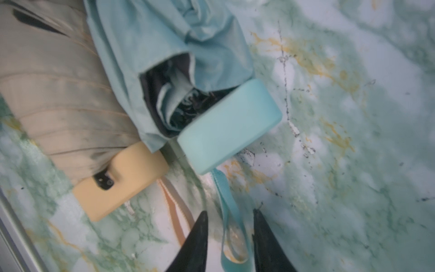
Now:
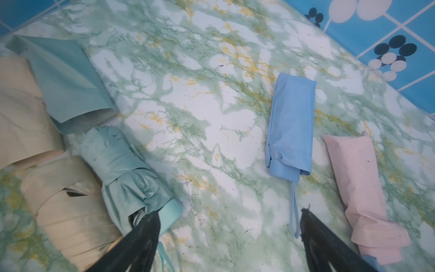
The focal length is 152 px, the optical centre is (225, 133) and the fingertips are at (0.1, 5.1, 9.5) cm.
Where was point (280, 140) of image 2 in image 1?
out of view
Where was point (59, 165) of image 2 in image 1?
out of view
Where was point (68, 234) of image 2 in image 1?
[25, 107]
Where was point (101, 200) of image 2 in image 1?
[98, 58]
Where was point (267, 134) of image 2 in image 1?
out of view
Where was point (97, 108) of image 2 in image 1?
out of view
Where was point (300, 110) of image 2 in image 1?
out of view
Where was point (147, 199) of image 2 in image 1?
[200, 45]
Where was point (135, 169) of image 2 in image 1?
out of view
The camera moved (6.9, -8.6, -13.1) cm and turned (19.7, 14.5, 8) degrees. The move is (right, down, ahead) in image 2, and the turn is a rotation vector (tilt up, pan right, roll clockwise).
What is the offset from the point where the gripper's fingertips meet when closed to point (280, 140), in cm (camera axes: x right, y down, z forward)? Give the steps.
In image 1: out of view, so can't triangulate
Depth ≈ 24.4 cm
Right of the camera = (x − centre x) × depth / focal length = (280 − 225) × 24.4 / 152 = 8.8 cm
Down from the camera = (y − centre y) × depth / focal length = (140 − 133) × 24.4 / 152 = 1.1 cm
Offset = (right, down, depth) − fingertips = (8.8, 1.1, 24.4) − (0.1, 5.1, 9.5) = (8.7, -4.0, 14.9) cm
Would the fingertips close on that exact spot? no
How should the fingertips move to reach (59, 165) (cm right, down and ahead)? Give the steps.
In image 1: out of view, so can't triangulate
Depth ≈ 20.3 cm
Right of the camera ≈ -22.2 cm
Down from the camera ≈ 4.0 cm
Offset = (right, down, depth) − fingertips = (-22.2, 4.0, 20.3) − (0.1, 5.1, 9.5) = (-22.3, -1.1, 10.8) cm
Would the fingertips close on that exact spot? no
